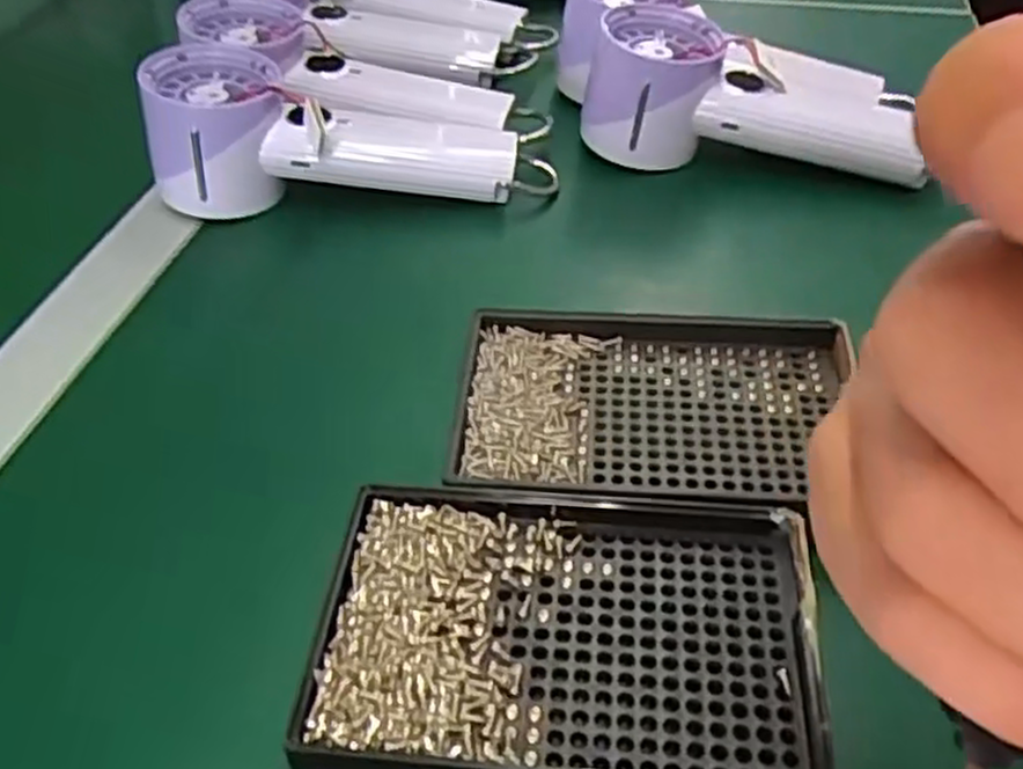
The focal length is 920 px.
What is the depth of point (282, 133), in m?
0.423
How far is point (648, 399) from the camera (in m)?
0.321
